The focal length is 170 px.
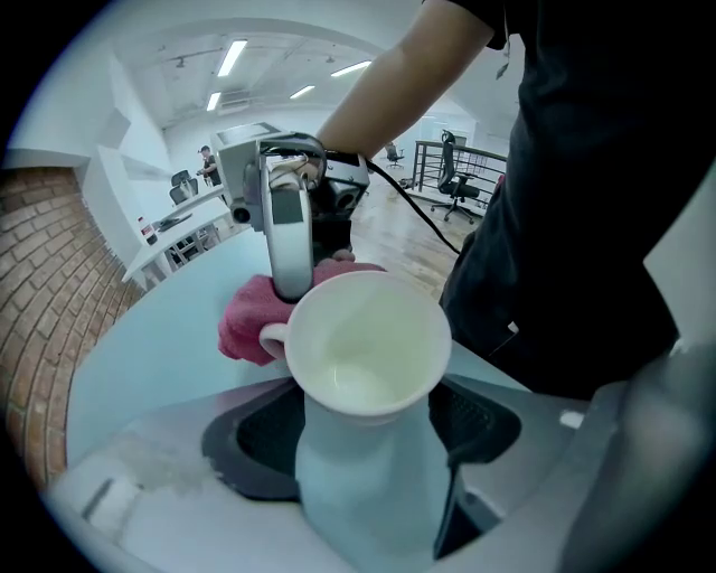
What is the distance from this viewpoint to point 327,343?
81 millimetres

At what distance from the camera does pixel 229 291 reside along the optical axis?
0.24 m

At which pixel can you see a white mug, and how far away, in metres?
(368, 336), 0.088 metres

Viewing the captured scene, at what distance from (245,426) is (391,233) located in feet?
7.02

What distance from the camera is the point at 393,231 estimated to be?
2.04 m

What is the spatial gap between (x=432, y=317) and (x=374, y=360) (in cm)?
3.7

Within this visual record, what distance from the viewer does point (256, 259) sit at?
0.29 metres

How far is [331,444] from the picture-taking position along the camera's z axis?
108 millimetres

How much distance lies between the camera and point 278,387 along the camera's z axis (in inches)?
2.52

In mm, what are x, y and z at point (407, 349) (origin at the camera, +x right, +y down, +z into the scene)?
(24, 29, 82)

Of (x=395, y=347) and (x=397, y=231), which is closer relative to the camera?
(x=395, y=347)

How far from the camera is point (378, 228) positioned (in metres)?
2.08

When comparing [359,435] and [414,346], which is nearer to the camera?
[414,346]

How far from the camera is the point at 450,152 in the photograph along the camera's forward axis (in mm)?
1821

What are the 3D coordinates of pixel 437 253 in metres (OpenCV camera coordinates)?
(0.831, -0.426, 1.723)

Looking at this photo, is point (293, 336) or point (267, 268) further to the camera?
point (267, 268)

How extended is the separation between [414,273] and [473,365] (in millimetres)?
1425

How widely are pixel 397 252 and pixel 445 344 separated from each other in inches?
68.76
